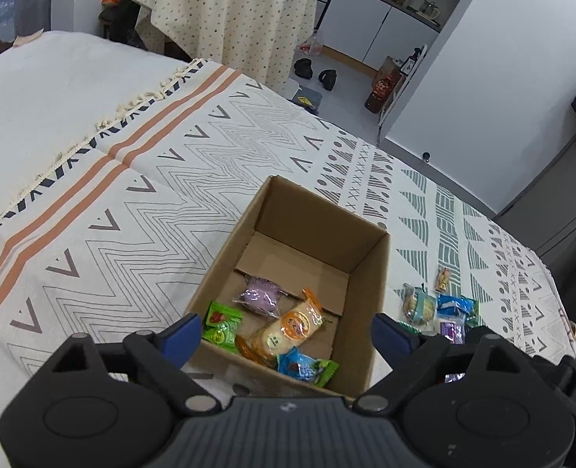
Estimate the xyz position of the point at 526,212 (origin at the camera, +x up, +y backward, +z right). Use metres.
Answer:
(0.145, -1.295, 1.393)

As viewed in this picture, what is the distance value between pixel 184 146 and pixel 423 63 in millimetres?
1437

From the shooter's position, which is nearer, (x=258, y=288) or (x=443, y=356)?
(x=443, y=356)

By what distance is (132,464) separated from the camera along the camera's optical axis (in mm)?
35

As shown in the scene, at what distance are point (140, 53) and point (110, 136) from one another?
0.38 m

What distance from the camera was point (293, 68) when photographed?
188.5 cm

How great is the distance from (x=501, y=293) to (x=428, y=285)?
228 mm

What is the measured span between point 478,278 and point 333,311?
36.6 cm

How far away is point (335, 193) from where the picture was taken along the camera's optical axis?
20.02 inches

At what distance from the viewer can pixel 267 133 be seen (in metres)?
0.55

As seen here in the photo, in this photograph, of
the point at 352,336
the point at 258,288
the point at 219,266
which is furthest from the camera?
the point at 258,288

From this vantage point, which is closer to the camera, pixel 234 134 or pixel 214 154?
pixel 214 154

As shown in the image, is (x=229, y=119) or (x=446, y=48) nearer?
(x=229, y=119)

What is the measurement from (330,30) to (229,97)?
225.1 cm

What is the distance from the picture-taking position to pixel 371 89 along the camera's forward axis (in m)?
2.08

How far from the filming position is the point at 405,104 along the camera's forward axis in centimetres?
137.6

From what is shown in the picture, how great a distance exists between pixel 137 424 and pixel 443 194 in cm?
72.4

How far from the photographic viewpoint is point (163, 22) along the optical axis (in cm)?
56.5

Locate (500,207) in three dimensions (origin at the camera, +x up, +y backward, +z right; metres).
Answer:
(0.184, -1.531, 1.366)

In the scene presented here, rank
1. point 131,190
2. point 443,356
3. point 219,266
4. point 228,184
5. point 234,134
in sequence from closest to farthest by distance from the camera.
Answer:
1. point 443,356
2. point 219,266
3. point 131,190
4. point 228,184
5. point 234,134

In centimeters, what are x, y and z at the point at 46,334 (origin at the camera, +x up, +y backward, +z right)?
(-10.2, -21.7, -25.4)

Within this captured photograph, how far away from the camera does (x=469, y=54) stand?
3.346ft

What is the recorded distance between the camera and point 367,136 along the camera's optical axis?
5.310 ft
